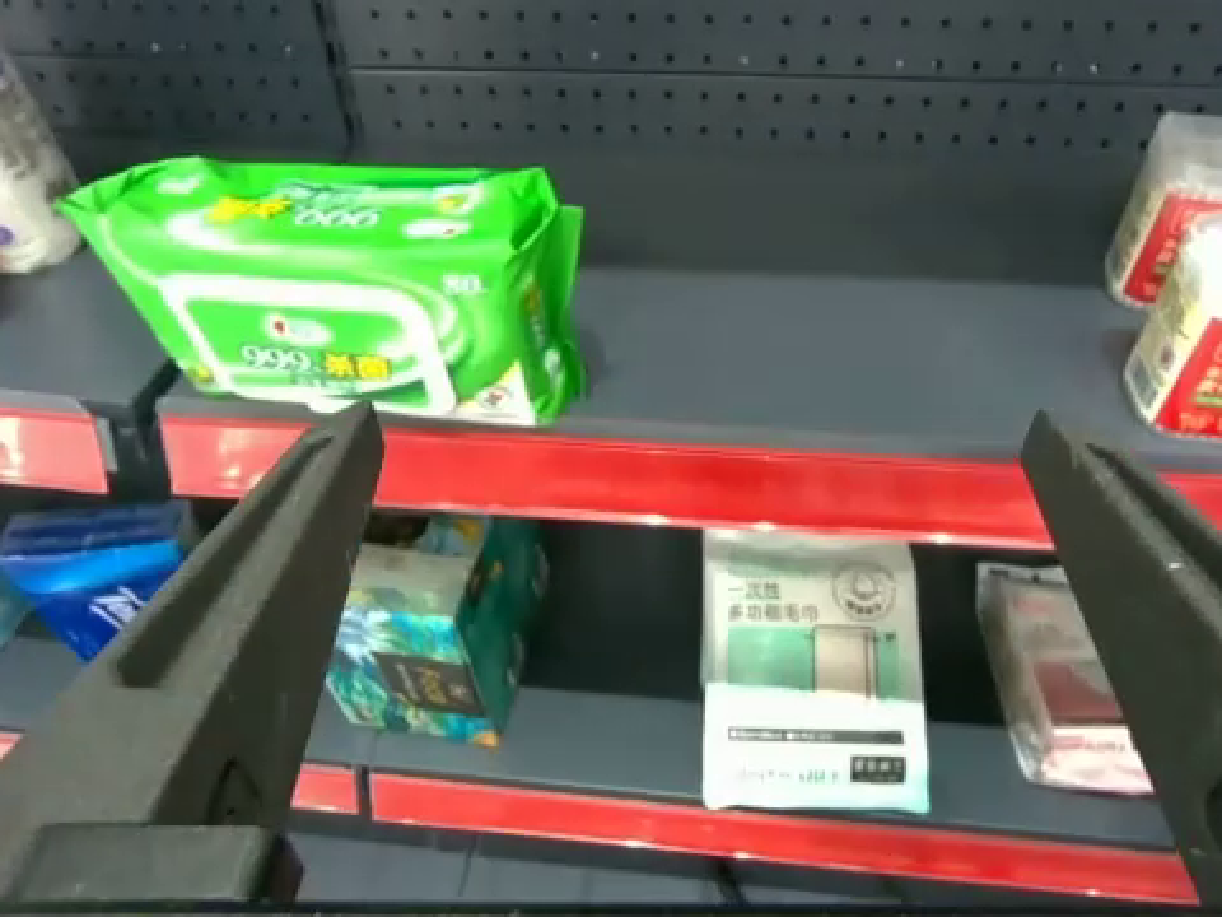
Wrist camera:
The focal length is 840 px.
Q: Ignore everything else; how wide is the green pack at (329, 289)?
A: about 10.3 centimeters
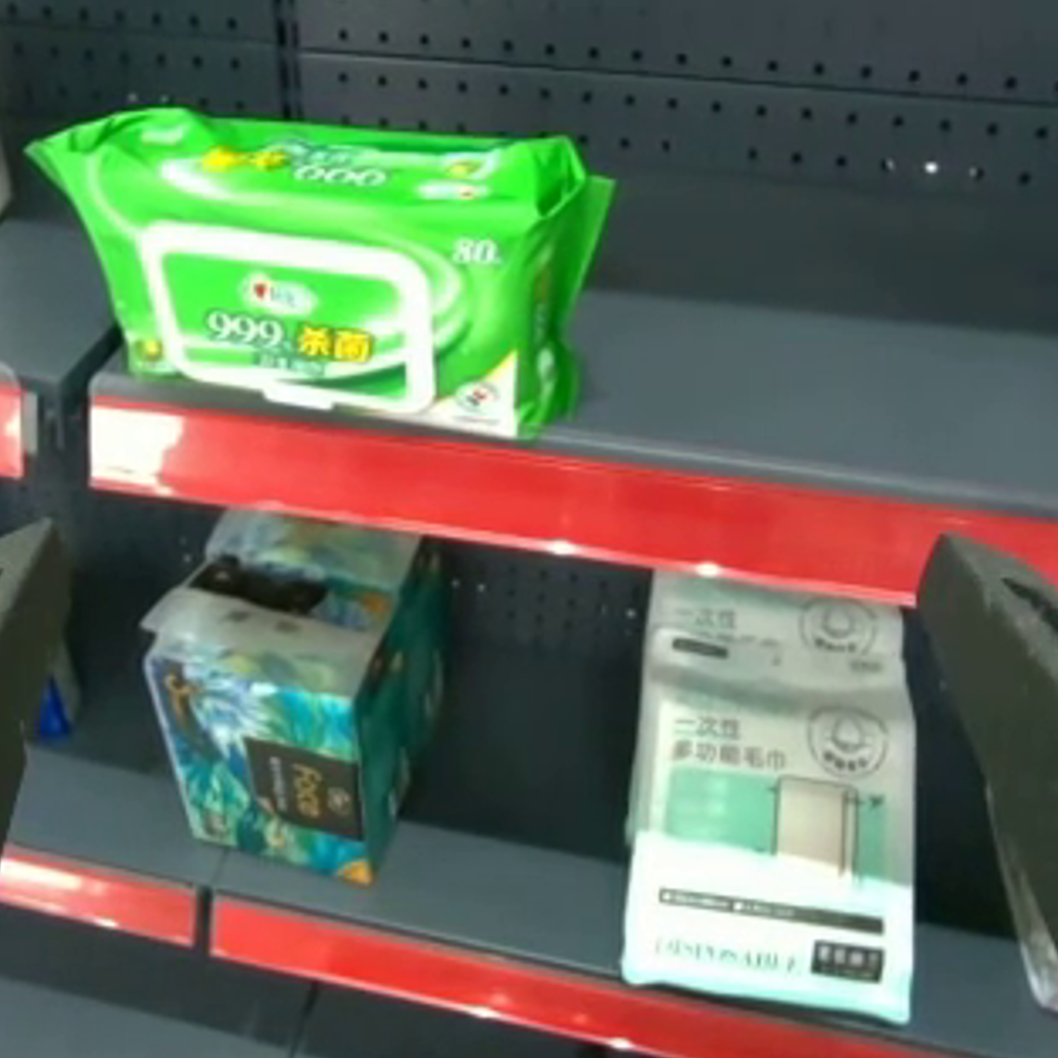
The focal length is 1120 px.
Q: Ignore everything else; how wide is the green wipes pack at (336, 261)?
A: about 10.7 centimeters
